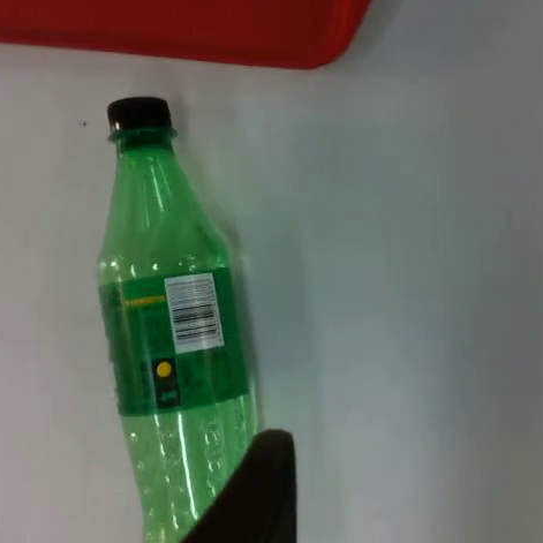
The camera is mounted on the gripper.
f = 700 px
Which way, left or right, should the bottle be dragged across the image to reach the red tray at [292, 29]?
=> right
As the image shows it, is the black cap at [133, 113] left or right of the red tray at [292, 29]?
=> left
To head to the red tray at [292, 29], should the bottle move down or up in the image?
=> up
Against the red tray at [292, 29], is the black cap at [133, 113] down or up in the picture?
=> down
